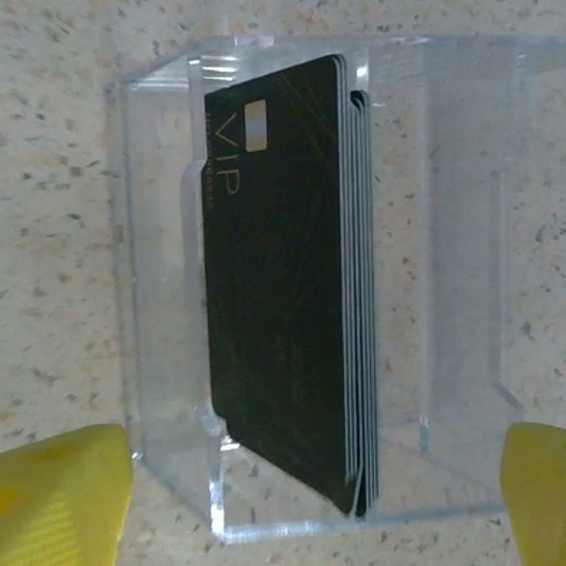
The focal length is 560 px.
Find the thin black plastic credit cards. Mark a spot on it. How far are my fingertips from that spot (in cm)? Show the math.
Where the fingertips would meet: at (315, 452), depth ≈ 9.3 cm
Thin black plastic credit cards: at (284, 281), depth ≈ 12.3 cm
Forward = object depth - fingertip depth = 12.3 - 9.3 = 3.0 cm
Right of the fingertips ≈ -0.6 cm
Down from the fingertips ≈ -2.6 cm
Total distance = sqrt(forward^2 + right^2 + down^2) = sqrt(3.0^2 + (-0.6)^2 + (-2.6)^2) = 4.0 cm
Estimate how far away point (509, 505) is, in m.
0.092
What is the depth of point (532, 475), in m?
0.082
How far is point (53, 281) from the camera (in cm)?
14.6
